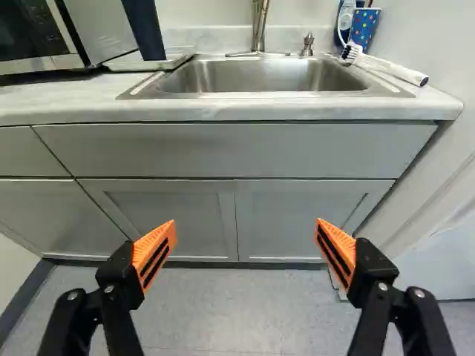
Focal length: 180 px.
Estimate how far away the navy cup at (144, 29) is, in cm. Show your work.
Physical size: about 7.7 cm
Endpoints: (133, 32), (159, 26)
Apparent size = sqrt((159 - 133)^2 + (32 - 26)^2) = 27 px
Depth = focal length * physical size / apparent size = 180 * 7.7 / 27 = 51.3 cm
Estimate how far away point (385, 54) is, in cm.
60.2
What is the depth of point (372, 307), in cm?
9.3
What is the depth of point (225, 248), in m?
0.793
